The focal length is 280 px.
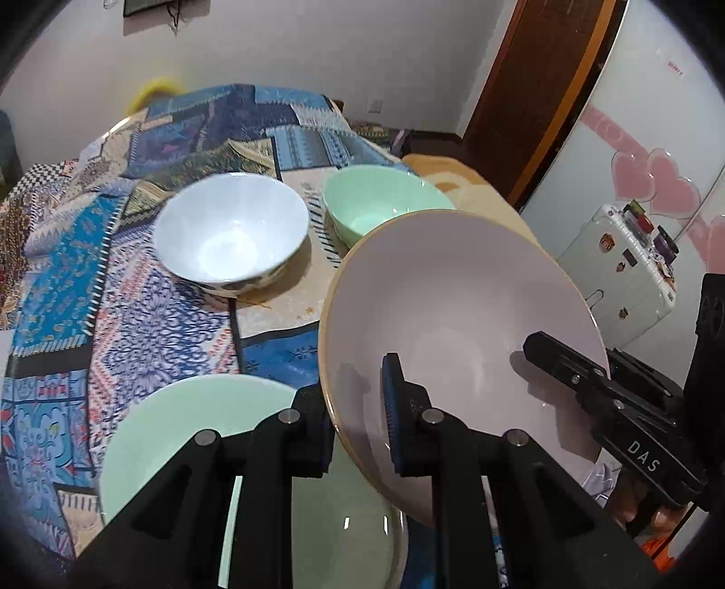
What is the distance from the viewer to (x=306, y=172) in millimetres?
390

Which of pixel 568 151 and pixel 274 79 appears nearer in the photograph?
pixel 568 151

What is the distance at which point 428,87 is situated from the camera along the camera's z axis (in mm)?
1511

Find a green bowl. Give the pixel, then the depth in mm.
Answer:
[380, 204], 315 mm

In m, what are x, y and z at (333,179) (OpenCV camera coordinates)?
(-0.031, -0.120, 0.276)

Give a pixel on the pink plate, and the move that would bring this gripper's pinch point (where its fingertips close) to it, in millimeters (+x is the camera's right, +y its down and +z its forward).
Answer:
[453, 326], offset (52, -15, 23)

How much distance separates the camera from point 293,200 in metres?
0.248

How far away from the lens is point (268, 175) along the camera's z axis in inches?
14.83

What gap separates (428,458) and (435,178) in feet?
1.117

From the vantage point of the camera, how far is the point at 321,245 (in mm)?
273

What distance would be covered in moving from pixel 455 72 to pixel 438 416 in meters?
2.214

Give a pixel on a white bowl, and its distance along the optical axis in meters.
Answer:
(232,236), 0.257 meters

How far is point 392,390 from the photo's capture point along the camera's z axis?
3.56 inches

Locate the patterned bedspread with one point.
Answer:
[58, 272]

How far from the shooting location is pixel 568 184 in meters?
0.876

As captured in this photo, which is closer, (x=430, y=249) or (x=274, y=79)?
(x=430, y=249)

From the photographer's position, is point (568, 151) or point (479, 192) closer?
point (479, 192)

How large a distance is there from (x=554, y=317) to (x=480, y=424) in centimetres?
7.8

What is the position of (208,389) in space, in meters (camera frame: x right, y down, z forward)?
(-0.096, 0.060, 0.145)

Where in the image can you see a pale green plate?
[190, 431]

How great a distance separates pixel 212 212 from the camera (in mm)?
246

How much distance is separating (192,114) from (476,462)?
0.743m
